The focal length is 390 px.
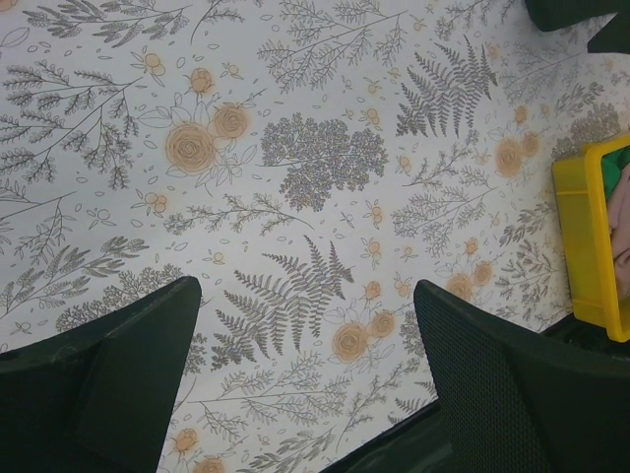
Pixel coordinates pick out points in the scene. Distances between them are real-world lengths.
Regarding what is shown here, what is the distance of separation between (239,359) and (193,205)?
142 millimetres

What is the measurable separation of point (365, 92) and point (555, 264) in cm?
35.1

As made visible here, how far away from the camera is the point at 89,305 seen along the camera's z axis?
0.294 m

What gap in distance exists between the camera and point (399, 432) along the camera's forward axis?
16.68 inches

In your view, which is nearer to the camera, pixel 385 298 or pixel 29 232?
pixel 29 232

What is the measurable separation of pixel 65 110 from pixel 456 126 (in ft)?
1.218

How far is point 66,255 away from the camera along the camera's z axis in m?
0.286

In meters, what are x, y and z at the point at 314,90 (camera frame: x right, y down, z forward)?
(0.007, -0.138, 0.354)

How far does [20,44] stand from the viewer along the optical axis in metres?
0.265

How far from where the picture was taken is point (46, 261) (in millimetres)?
281

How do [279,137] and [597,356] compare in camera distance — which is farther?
[279,137]

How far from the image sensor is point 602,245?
448mm

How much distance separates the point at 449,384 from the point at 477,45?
43.4cm

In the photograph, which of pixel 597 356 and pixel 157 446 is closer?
pixel 597 356

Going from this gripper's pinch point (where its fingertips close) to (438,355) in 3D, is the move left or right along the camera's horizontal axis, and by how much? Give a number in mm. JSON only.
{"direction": "right", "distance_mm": 42}

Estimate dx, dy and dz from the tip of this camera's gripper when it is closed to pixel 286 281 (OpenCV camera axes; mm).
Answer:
(-17, 20, 208)

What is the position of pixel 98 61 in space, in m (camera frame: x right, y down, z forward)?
(-0.155, -0.133, 0.285)

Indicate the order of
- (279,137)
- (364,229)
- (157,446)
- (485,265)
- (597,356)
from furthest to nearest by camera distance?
1. (485,265)
2. (364,229)
3. (279,137)
4. (157,446)
5. (597,356)

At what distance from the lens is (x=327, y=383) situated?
1.257 ft

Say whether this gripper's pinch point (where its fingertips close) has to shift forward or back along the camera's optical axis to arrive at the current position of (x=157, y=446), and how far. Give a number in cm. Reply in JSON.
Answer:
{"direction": "back", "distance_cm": 3.8}

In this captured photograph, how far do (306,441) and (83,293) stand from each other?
0.248 m

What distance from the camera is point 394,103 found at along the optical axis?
0.389m

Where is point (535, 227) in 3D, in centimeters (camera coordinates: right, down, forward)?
(29.1, -1.6, 48.6)

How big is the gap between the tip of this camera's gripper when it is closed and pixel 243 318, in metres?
0.209

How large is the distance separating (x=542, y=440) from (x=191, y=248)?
0.952ft

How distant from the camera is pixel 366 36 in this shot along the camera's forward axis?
0.371m

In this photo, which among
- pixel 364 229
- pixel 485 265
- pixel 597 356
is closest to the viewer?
pixel 597 356
